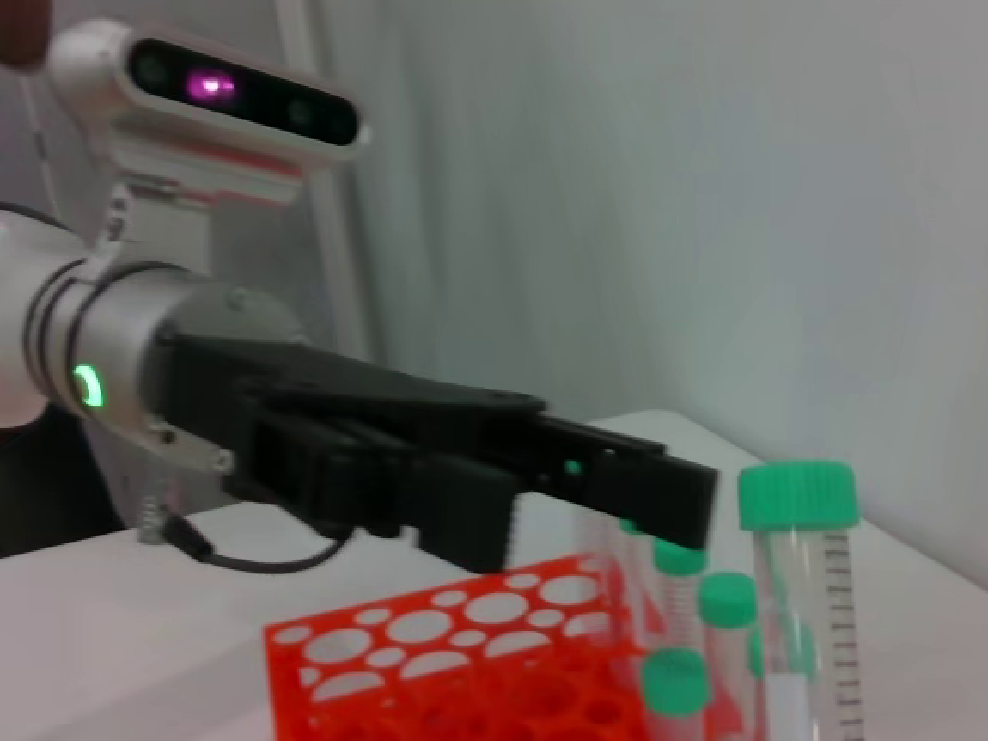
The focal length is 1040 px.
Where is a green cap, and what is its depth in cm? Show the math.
Position in the image: (674, 671)
Edge pixels: (672, 649), (679, 716)
Size in pixels = sqrt((679 - 672)^2 + (716 - 649)^2) = 67 px
Real size ≈ 1.9 cm
Depth = focal length * real size / size in pixels = 1040 * 1.9 / 67 = 29.5 cm
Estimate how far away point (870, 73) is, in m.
0.566
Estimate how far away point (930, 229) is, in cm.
55.1
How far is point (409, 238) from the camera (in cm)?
138.2
